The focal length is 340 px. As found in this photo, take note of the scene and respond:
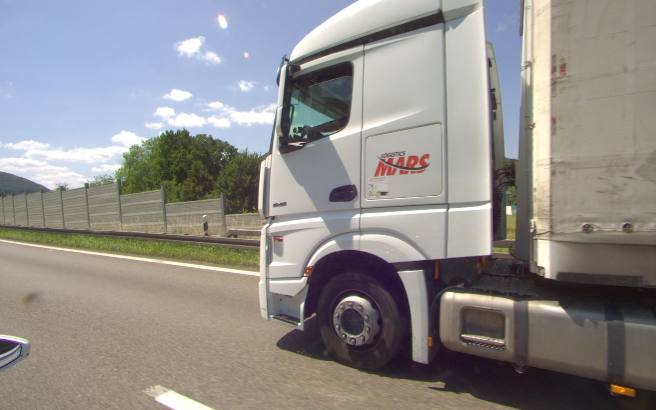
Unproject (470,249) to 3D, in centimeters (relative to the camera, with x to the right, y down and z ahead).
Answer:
(114, 35, 269)

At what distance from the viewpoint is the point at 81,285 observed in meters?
7.14

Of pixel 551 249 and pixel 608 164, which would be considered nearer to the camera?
pixel 608 164

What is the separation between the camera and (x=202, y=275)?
8163mm

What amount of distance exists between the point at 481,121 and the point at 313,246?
1.89m

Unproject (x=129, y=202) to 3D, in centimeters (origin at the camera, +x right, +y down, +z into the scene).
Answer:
(-1024, -11, 1733)

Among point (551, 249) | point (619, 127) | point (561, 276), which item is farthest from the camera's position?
point (561, 276)

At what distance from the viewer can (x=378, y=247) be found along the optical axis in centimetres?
307

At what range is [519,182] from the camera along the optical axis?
253 cm

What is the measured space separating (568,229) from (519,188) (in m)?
0.42

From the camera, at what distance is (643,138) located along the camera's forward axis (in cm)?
217

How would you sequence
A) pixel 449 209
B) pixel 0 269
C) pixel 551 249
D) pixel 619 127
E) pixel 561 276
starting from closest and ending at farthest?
pixel 619 127
pixel 449 209
pixel 551 249
pixel 561 276
pixel 0 269

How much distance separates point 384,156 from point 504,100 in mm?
1028

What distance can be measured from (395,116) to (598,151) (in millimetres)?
1500

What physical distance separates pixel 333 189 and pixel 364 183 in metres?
0.35

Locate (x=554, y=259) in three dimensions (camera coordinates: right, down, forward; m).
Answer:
(2.12, 0.49, 3.13)

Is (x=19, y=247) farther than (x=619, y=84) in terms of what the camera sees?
Yes

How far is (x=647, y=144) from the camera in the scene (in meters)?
2.15

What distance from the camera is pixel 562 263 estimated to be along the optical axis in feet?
8.19

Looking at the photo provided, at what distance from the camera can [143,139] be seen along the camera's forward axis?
244ft

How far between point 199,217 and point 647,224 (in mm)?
14332

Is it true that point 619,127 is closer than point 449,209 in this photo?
Yes

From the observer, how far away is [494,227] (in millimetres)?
2642
